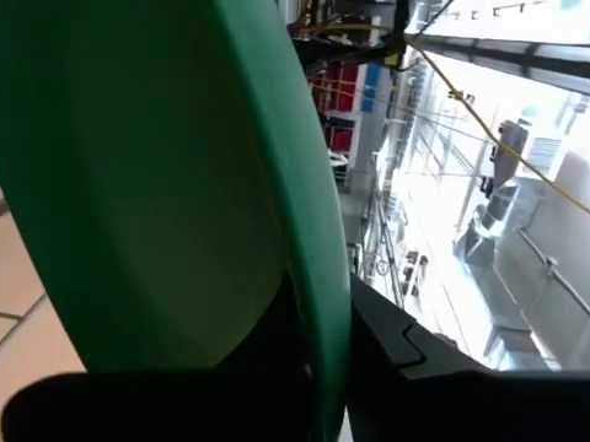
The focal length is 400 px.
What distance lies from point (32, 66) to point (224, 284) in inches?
4.26

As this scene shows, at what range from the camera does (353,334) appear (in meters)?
0.080

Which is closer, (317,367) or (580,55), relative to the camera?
(317,367)

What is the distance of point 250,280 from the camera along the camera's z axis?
0.134 metres

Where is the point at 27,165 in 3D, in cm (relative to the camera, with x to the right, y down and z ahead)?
(-11.0, -2.3, 16.2)

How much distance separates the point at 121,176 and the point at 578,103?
3472mm

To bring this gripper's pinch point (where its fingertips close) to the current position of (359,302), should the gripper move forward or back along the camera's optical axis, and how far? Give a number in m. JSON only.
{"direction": "back", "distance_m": 0.024}

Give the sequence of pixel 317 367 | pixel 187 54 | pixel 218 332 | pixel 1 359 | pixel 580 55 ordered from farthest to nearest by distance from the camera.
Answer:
1. pixel 580 55
2. pixel 1 359
3. pixel 218 332
4. pixel 187 54
5. pixel 317 367

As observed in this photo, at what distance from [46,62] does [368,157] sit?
558.4 cm

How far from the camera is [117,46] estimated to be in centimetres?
12.8

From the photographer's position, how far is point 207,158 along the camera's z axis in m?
0.126

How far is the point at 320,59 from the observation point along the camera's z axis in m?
1.090

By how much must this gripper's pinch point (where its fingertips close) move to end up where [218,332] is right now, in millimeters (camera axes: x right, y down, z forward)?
(-39, 24, 45)

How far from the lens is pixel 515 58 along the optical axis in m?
2.473

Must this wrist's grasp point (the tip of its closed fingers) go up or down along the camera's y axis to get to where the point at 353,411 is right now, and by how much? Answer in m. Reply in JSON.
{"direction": "down", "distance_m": 0.022}

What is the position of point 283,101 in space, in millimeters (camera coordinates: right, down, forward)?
(-2, -19, 63)

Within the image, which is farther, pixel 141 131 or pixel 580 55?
pixel 580 55

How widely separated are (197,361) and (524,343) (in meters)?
3.573

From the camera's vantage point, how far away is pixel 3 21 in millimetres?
140

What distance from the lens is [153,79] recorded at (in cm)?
12.5

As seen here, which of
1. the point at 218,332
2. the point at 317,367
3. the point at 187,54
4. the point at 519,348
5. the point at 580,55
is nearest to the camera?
the point at 317,367

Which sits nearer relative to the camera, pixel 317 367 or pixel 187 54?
pixel 317 367

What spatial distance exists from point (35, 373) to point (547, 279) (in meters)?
3.429

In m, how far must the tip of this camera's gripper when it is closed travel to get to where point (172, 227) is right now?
0.071

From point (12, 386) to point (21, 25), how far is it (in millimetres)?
590

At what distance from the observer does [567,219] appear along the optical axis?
2.924 meters

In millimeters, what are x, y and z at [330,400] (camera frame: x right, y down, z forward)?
(6, 32, 70)
